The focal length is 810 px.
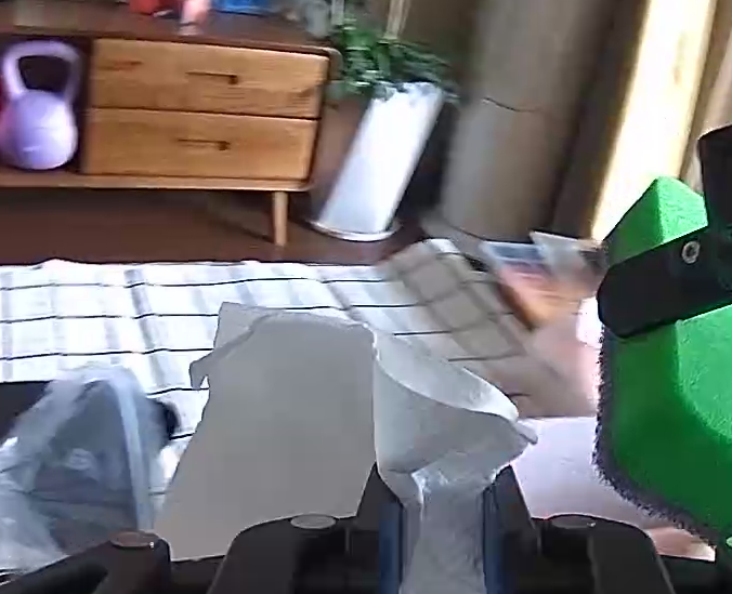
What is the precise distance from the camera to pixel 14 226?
1682 millimetres

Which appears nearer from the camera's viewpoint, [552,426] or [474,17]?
[552,426]

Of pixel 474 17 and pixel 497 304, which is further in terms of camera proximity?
pixel 474 17

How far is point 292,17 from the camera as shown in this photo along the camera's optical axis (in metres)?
1.88

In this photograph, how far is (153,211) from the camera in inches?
74.06

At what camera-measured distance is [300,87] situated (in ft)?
5.59

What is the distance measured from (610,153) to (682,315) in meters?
1.65

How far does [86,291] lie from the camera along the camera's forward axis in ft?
1.98

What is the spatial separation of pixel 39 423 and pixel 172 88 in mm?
1341

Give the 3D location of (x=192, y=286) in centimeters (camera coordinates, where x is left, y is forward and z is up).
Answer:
(13.9, 64.1, 0.9)

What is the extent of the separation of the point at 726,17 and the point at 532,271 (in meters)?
1.30

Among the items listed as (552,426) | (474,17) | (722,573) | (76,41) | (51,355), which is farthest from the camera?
(474,17)

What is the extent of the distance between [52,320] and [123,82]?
3.731 feet

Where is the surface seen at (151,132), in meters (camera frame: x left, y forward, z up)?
(0.454, 1.638, 0.341)

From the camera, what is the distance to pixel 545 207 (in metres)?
1.97

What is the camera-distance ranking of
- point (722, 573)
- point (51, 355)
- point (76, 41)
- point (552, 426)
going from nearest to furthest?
point (722, 573) < point (552, 426) < point (51, 355) < point (76, 41)

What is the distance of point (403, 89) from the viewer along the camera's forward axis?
5.857 feet

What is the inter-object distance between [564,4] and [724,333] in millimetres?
1722

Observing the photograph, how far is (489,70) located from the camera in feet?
6.15

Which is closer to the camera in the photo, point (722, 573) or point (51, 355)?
point (722, 573)

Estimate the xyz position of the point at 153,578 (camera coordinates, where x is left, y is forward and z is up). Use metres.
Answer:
(0.025, 0.087, -0.032)

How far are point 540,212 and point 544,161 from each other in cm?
13.7

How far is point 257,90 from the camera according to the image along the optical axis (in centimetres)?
167.6
